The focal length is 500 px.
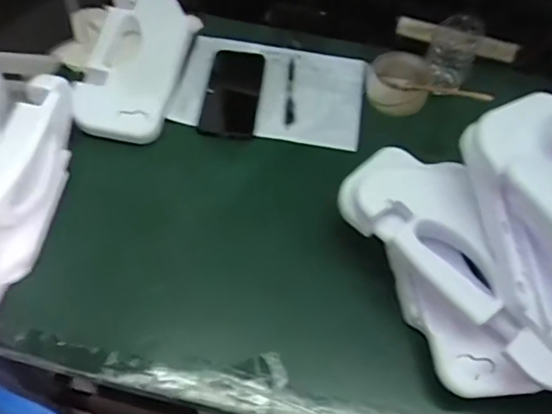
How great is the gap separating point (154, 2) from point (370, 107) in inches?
14.34

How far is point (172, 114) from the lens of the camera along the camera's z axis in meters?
0.689

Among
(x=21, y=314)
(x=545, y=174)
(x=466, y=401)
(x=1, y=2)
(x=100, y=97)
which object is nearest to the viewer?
(x=466, y=401)

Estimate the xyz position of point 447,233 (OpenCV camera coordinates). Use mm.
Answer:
(181, 27, 521)

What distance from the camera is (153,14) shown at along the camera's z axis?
729 millimetres

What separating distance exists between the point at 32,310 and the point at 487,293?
0.505 meters

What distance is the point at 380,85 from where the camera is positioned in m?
0.773

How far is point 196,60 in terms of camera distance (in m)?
0.777

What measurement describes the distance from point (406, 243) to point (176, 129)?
359 mm

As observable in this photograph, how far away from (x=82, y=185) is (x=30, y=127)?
0.375 feet

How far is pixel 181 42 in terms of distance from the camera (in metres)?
0.726

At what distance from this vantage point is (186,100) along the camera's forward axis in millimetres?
704

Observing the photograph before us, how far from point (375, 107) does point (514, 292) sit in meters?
0.428

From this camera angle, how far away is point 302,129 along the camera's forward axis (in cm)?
71.9

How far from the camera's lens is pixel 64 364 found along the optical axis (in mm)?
476

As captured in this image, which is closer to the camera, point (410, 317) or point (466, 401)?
point (466, 401)

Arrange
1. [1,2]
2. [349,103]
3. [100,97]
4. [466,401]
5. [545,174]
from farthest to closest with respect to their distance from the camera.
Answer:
[1,2], [349,103], [100,97], [545,174], [466,401]

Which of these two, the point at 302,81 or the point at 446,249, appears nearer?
the point at 446,249

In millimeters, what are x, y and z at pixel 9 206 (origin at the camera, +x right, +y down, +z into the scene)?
(-251, 0, 467)

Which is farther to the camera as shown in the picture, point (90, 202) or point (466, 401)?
point (90, 202)

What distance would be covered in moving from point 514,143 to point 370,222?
0.189 m

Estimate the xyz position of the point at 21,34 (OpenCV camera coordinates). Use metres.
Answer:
(-0.939, -0.639, 1.833)

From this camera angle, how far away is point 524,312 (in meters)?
0.438
